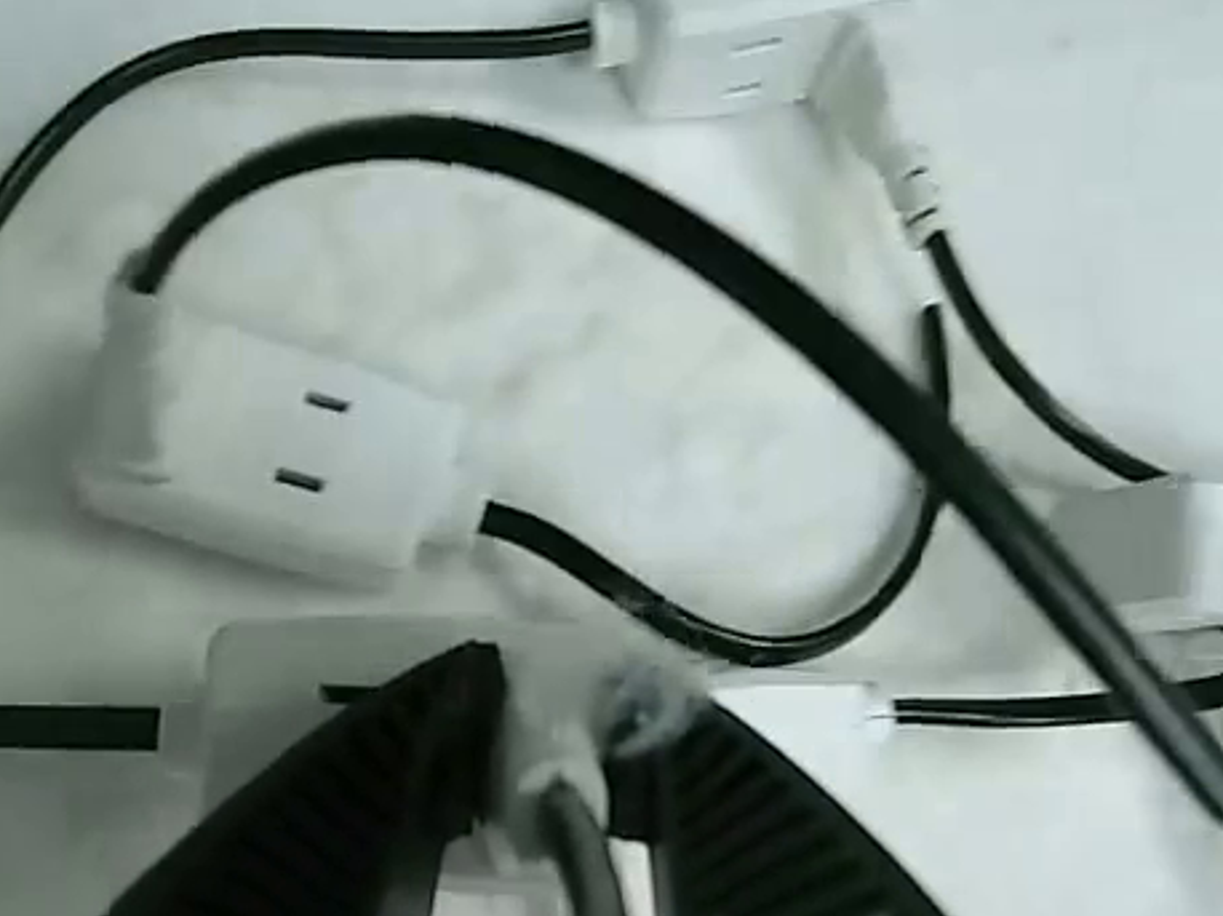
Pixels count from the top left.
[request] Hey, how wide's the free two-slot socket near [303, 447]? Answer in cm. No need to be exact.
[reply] ~3 centimeters
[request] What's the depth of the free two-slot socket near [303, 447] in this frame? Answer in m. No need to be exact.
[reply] ~0.17 meters
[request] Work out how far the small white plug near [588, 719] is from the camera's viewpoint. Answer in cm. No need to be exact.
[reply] ~12 centimeters
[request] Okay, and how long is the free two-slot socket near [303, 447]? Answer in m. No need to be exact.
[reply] ~0.05 meters
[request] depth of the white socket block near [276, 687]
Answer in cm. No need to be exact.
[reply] ~15 centimeters
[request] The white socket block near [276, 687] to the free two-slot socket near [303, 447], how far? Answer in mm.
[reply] ~38 millimeters
